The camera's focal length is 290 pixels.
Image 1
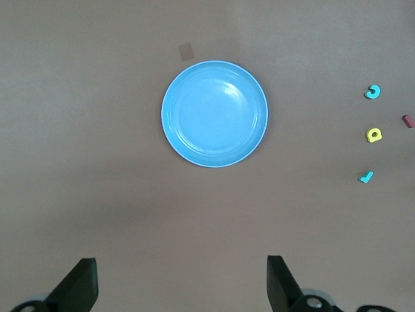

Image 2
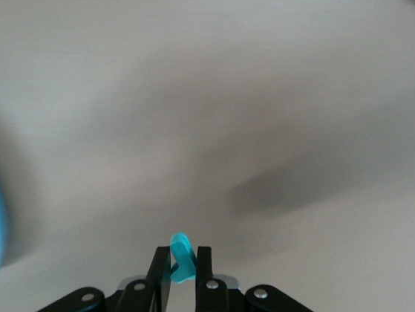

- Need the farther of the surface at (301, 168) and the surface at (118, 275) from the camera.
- The surface at (118, 275).
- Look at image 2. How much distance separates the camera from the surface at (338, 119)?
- Around 16.4 cm.
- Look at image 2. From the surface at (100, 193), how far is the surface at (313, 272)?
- Around 16.6 cm.
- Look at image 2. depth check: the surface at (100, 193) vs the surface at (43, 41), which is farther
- The surface at (100, 193).
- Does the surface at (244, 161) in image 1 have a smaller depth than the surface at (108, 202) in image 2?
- Nope.
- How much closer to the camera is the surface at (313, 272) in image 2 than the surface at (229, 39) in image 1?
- 31.9 cm.
